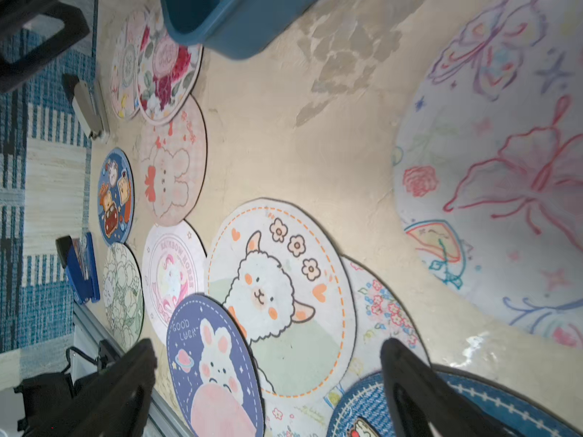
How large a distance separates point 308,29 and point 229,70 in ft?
0.33

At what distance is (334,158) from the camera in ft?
0.67

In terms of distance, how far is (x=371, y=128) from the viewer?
188 millimetres

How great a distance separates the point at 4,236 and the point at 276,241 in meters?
0.68

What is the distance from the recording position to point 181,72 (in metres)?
0.32

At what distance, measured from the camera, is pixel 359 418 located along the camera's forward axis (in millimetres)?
192

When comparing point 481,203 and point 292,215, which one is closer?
point 481,203

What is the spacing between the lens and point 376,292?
18.6 cm

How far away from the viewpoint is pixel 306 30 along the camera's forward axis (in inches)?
8.57

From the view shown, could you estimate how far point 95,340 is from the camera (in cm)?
51.9

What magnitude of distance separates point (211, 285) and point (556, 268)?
0.28m

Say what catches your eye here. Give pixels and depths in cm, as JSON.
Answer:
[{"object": "butterfly coaster", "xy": [528, 170], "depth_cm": 14.4}]

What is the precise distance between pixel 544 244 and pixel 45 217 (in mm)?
831

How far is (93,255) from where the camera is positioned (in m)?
0.52

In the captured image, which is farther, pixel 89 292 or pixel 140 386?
pixel 89 292

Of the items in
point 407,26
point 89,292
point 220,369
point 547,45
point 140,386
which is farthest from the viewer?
point 89,292

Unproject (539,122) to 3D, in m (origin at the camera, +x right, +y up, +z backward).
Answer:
(0.129, 0.047, -0.142)

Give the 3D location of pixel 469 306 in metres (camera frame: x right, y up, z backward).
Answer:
(0.106, -0.049, -0.159)
